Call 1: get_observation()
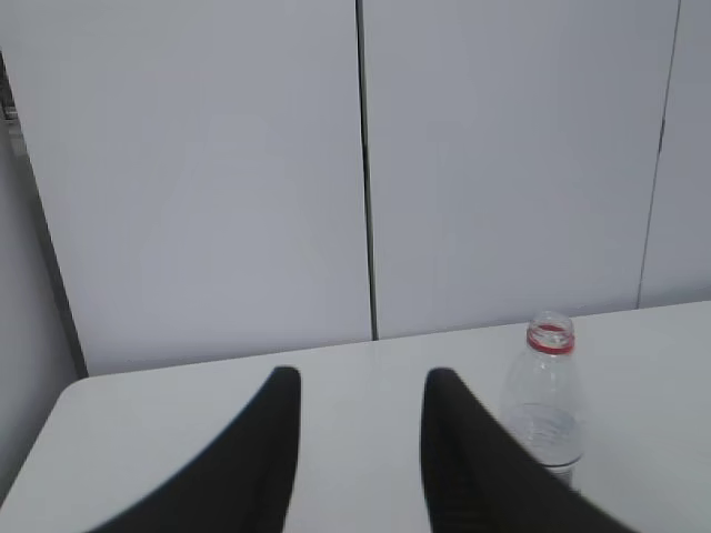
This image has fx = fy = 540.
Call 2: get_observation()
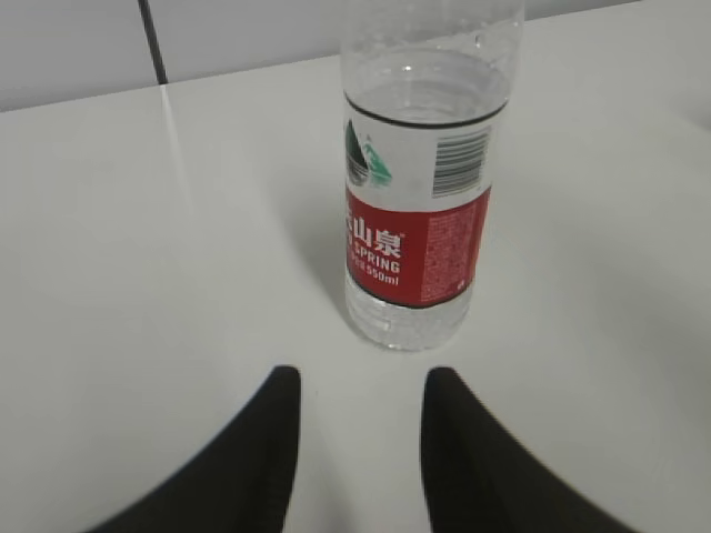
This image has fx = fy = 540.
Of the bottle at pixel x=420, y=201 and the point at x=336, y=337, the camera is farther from the point at x=336, y=337.
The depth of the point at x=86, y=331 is 27.6cm.
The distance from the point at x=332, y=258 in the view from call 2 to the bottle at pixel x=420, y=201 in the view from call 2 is 12.0cm.
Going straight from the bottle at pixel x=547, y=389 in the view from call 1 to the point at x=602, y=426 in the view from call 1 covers 16.6cm.
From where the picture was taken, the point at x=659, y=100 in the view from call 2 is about 46.4cm away.
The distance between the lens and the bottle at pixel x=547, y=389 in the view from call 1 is 39.5cm.
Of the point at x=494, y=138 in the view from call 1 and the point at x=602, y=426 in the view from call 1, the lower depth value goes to the point at x=602, y=426 in the view from call 1.
